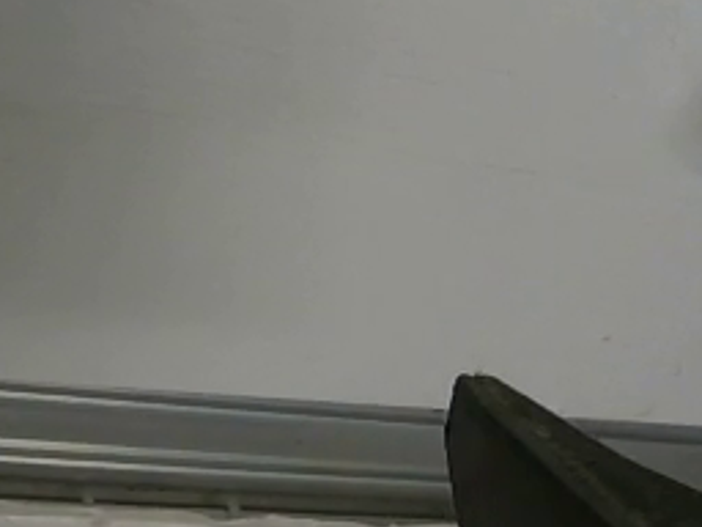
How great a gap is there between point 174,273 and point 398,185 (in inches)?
2.61

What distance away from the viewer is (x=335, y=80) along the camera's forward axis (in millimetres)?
273

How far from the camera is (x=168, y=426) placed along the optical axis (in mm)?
336

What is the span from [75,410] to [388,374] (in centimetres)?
9.9

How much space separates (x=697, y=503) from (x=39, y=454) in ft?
0.863

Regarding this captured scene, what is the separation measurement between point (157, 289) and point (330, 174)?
58 millimetres

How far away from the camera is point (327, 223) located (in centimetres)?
30.2

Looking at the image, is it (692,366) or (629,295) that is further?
(692,366)

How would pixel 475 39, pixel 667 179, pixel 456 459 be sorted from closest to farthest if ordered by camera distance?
pixel 456 459 → pixel 475 39 → pixel 667 179

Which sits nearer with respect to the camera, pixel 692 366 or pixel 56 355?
pixel 56 355

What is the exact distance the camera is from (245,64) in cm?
26.2

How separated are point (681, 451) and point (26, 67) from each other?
0.290m

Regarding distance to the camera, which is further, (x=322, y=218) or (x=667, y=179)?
(x=667, y=179)

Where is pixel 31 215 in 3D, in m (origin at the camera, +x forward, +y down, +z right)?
(0.270, -0.012, -0.082)

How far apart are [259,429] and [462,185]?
0.105 m

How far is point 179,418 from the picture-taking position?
336 mm

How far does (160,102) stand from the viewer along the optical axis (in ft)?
0.857

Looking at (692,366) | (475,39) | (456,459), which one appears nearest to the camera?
(456,459)

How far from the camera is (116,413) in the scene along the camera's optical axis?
0.325 m

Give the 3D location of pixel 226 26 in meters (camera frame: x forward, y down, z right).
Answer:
(0.254, -0.056, -0.030)

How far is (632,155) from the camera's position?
320mm

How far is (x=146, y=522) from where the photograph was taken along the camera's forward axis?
0.357 meters

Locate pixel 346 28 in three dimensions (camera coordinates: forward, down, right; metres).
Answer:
(0.265, -0.057, -0.002)
